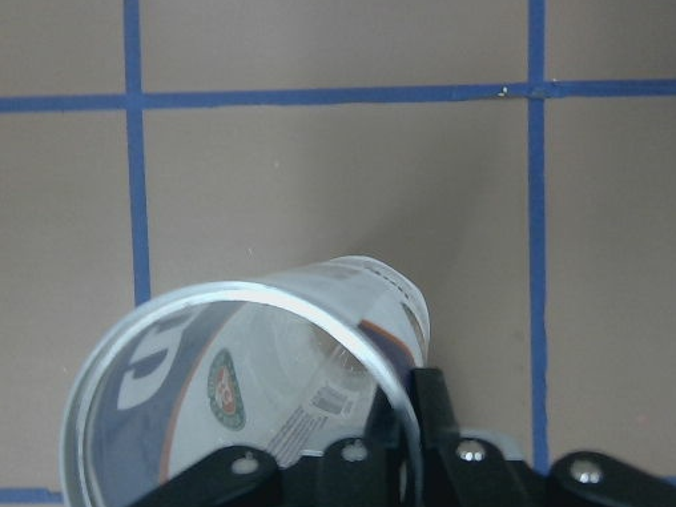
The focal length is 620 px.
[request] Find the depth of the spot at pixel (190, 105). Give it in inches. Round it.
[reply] 15 inches
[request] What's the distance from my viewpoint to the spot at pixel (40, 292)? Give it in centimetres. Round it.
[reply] 39 centimetres
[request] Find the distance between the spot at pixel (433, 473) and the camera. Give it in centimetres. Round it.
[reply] 12 centimetres
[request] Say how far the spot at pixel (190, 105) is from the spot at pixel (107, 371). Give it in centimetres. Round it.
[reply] 23 centimetres
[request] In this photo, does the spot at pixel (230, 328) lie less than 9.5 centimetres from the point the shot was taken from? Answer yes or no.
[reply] no
